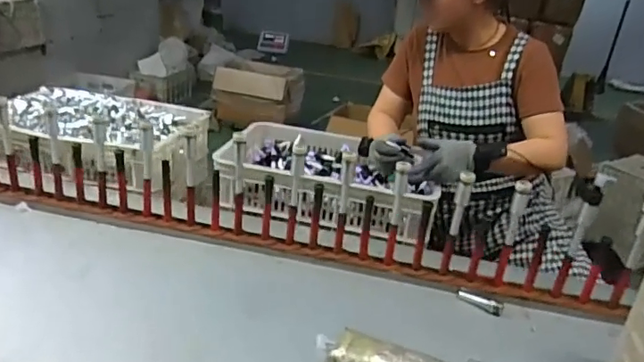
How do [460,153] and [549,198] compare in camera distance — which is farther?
[549,198]

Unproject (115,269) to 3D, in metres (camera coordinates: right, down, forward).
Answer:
(-0.380, 0.163, 0.956)

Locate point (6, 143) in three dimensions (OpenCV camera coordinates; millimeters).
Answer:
(-657, -79, 1082)

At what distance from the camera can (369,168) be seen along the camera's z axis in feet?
4.499

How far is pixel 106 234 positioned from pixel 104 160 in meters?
0.151

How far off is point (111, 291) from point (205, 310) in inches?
7.07

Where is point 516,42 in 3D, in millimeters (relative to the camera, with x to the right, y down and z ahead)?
(476, -340, 1273)

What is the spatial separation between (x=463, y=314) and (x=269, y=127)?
29.35 inches

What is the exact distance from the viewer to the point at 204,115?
146.4 centimetres

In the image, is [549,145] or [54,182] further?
[549,145]

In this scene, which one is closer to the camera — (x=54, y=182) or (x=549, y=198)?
(x=54, y=182)

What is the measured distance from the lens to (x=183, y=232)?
3.452 ft

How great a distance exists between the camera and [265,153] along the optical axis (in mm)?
1432

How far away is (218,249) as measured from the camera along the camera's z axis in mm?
1014

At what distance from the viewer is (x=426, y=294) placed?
3.129 ft

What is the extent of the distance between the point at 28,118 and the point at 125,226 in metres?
0.450

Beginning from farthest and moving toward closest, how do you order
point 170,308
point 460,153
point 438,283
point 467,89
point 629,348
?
point 467,89, point 460,153, point 438,283, point 170,308, point 629,348

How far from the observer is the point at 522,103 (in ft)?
4.131

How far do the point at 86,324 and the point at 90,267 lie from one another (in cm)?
13.8

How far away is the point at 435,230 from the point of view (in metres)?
1.158

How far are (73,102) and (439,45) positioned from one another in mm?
943

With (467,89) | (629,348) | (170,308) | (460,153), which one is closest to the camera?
(629,348)

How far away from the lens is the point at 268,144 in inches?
56.53
